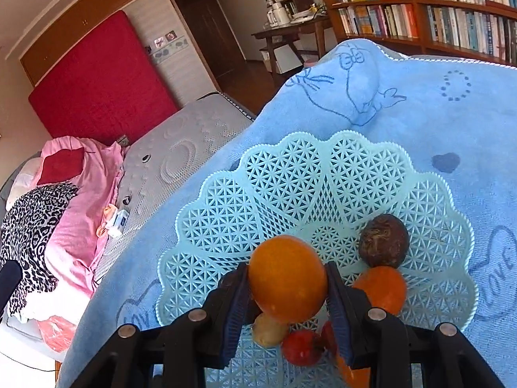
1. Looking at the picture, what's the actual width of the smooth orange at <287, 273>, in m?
0.034m
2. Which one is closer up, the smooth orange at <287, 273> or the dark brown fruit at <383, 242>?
The smooth orange
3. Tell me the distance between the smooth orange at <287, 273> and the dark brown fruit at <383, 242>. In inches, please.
3.5in
